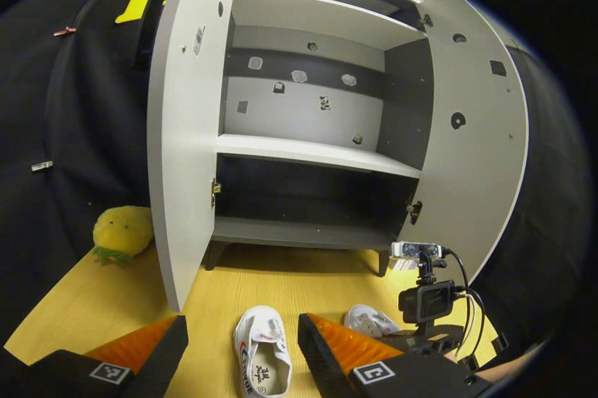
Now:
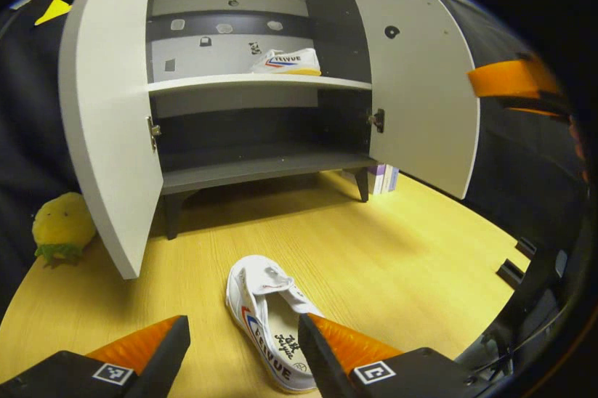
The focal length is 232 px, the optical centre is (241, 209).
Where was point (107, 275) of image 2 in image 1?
[149, 285]
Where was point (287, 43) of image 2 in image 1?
[357, 101]
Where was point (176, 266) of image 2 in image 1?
[206, 294]
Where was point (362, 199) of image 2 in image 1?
[380, 273]
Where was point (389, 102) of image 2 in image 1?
[430, 197]
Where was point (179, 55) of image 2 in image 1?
[253, 98]
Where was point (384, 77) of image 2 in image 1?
[434, 170]
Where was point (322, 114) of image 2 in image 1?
[369, 186]
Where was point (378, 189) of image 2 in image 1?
[399, 266]
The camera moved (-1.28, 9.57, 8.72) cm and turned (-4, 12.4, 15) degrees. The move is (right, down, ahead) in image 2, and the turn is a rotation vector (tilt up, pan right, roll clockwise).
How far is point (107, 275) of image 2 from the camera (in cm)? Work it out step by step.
Same point in image 1: (149, 285)
Lens distortion: too large to triangulate
Estimated depth ~ 33.4 cm
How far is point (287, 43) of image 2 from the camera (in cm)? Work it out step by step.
Same point in image 1: (357, 101)
Lens distortion: too large to triangulate
Estimated depth ~ 53.6 cm
